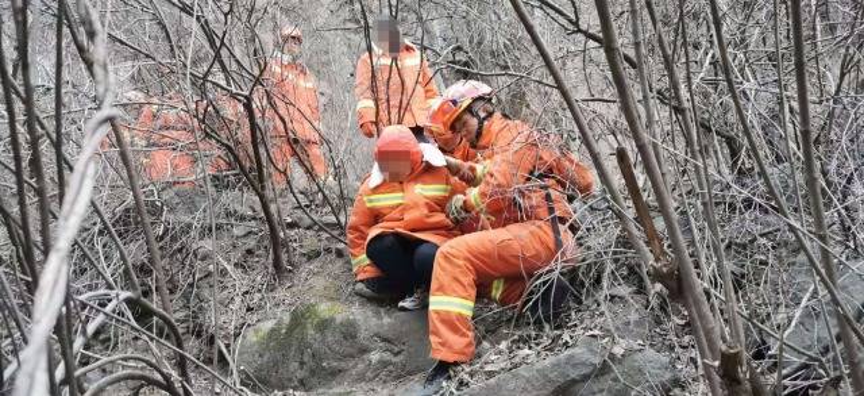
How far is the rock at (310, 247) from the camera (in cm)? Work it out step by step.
Endpoints: (298, 248), (323, 248)
True size ≈ 17.5 cm
Apparent size = 323 − 298 = 25 px
Focal length ≈ 860 px
Depth = focal length × true size ÷ apparent size = 860 × 17.5 ÷ 25 = 602.0 cm
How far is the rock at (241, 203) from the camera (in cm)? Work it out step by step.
Endpoints: (218, 211), (263, 216)
True size ≈ 34.5 cm
Apparent size = √((263 − 218)² + (216 − 211)²) = 45 px
Depth = focal length × true size ÷ apparent size = 860 × 34.5 ÷ 45 = 659.3 cm
